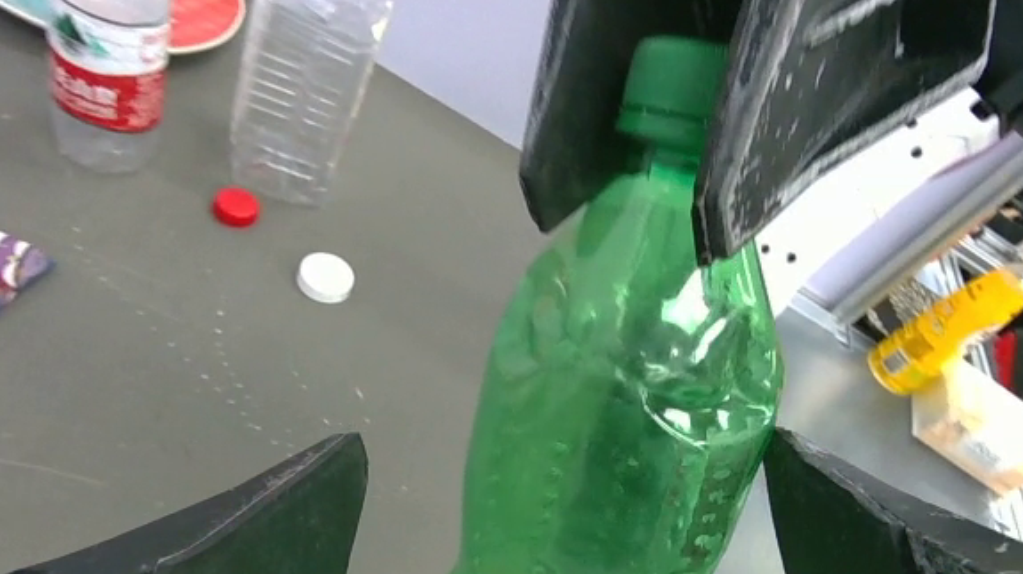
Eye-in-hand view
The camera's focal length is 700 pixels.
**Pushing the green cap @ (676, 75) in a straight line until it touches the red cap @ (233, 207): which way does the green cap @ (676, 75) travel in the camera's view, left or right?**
left

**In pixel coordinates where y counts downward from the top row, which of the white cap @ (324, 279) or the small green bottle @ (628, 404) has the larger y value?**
the small green bottle

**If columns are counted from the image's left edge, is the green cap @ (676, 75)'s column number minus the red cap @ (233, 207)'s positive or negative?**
positive

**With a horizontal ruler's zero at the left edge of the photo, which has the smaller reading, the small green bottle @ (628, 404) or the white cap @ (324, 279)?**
the white cap

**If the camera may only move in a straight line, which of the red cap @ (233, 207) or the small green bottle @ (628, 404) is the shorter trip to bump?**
the small green bottle

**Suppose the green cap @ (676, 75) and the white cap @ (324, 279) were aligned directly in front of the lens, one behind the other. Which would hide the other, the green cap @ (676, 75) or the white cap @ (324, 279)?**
the green cap

